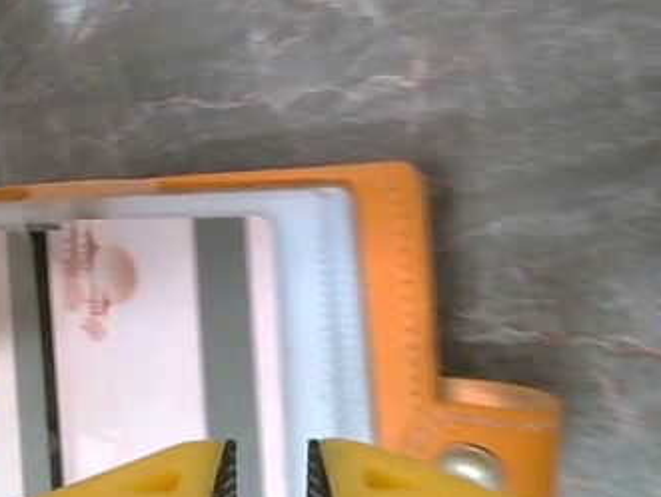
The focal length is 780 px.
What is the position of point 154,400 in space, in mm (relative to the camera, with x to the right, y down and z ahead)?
(-38, 33, 169)

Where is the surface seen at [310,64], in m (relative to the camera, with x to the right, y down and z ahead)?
(-0.004, -0.038, 0.160)

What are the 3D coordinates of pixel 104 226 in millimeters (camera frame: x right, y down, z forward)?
(-50, -5, 169)

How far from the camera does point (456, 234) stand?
0.506 ft

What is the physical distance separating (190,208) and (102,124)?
1.48 inches

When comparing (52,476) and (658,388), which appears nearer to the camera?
(658,388)

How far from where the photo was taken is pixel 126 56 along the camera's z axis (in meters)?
0.17

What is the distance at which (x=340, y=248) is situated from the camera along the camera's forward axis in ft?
0.50

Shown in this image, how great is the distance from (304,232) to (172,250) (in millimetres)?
30

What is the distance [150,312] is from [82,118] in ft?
0.17

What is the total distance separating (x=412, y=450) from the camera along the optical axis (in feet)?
0.48

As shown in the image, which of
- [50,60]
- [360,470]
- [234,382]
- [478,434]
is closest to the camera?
[360,470]

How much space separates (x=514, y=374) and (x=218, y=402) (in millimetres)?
59

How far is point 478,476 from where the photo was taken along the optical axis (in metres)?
0.14

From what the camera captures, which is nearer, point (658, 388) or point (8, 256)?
point (658, 388)

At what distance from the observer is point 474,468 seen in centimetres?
13.9

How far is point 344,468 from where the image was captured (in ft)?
0.27

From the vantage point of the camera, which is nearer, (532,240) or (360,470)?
(360,470)

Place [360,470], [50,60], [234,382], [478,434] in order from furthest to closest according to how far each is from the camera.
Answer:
1. [50,60]
2. [234,382]
3. [478,434]
4. [360,470]

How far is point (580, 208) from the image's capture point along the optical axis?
0.15 metres

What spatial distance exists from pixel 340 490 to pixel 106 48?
13.2cm

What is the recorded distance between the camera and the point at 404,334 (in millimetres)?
149
